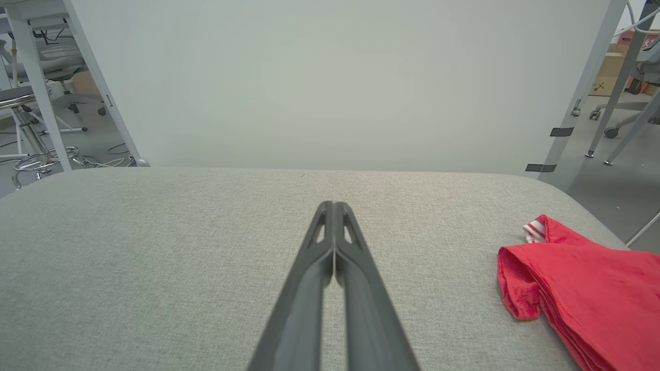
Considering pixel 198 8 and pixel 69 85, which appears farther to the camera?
pixel 69 85

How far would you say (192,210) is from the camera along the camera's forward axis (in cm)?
39.2

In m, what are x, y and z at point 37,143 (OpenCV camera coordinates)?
(-1.517, -0.217, 1.258)

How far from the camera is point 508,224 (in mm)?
355

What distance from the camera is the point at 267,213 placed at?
378 millimetres

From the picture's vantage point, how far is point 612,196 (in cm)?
123.5

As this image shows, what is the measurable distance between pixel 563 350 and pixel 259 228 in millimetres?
334

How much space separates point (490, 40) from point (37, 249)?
831 millimetres

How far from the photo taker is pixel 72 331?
241 millimetres

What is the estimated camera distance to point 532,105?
0.57 metres

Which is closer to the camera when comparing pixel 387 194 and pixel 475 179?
pixel 387 194

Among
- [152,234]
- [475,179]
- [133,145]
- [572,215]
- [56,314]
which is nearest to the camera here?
[56,314]

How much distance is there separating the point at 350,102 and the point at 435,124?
8.27 inches

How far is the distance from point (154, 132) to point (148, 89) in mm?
140

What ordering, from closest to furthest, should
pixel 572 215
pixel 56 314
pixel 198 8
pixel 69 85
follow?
pixel 56 314, pixel 572 215, pixel 198 8, pixel 69 85

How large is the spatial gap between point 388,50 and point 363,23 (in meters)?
0.08

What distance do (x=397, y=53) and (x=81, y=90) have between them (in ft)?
10.55

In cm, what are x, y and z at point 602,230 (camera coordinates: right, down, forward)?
(38.0, 6.3, 35.7)

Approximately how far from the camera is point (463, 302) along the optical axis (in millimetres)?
257

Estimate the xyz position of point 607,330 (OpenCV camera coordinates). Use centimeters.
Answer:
(23.1, 12.1, 20.8)

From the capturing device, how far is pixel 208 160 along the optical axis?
0.82 m

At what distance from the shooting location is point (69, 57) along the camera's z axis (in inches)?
79.93

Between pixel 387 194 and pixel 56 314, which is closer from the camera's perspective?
pixel 56 314
